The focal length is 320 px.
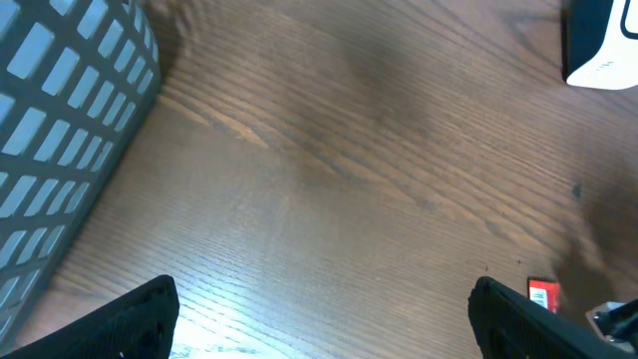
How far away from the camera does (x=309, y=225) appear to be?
12.70 inches

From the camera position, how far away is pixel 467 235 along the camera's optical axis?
0.340m

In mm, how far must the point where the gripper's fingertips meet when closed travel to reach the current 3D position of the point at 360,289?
240

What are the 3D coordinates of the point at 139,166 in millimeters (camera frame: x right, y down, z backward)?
(-177, -14, -312)

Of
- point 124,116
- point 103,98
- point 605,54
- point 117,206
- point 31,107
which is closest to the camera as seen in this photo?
point 31,107

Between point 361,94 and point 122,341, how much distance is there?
0.316 m

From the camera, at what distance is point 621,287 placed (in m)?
0.352

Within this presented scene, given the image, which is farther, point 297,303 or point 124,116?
point 297,303

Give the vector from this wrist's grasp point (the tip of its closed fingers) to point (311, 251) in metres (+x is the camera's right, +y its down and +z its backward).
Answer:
(-0.009, 0.037, -0.224)

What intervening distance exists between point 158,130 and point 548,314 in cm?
33.6

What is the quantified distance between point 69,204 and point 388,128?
0.299 metres

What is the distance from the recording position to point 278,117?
1.096 ft

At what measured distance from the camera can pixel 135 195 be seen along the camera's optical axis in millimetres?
308

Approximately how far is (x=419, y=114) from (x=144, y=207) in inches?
11.67

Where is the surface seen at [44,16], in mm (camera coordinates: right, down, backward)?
(-131, -77, -151)

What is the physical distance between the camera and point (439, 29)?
1.212 feet

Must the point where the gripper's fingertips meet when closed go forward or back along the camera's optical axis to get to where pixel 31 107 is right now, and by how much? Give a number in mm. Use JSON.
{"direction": "forward", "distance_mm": 75}

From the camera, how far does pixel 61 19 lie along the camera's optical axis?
0.531 ft

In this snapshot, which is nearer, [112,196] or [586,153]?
[112,196]

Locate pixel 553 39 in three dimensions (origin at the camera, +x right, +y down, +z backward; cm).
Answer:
(27.9, -17.0, -38.5)

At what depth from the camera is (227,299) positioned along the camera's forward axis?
12.01 inches

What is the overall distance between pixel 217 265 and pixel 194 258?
0.89 inches

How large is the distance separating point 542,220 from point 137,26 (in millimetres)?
425

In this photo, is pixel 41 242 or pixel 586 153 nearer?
pixel 41 242

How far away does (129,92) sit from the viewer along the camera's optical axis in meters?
0.264

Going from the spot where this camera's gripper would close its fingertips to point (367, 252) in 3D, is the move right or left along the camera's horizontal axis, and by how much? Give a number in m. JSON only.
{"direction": "right", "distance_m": 0.047}

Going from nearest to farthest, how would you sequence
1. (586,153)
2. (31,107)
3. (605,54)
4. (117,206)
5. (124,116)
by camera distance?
1. (31,107)
2. (124,116)
3. (117,206)
4. (605,54)
5. (586,153)
